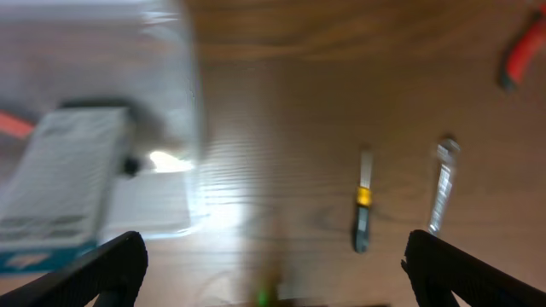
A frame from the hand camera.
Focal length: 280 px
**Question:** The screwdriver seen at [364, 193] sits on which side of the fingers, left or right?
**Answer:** The side of the gripper that the screwdriver seen at [364, 193] is on is the right.

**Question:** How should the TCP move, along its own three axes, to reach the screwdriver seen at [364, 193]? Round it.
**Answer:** In the end effector's frame, the offset from the fingertips to the screwdriver seen at [364, 193] is 12 cm right, 12 cm down and 22 cm forward.

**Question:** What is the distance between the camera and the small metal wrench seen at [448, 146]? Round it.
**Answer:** Looking through the camera, the small metal wrench seen at [448, 146] is about 34 cm away.

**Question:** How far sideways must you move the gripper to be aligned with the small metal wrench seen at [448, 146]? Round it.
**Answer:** The side offset from the fingertips to the small metal wrench seen at [448, 146] works out to 22 cm right.

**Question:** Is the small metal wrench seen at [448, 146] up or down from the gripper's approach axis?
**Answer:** In gripper coordinates, the vertical direction toward the small metal wrench seen at [448, 146] is down.

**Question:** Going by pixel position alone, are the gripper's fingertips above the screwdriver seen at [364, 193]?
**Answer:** No.

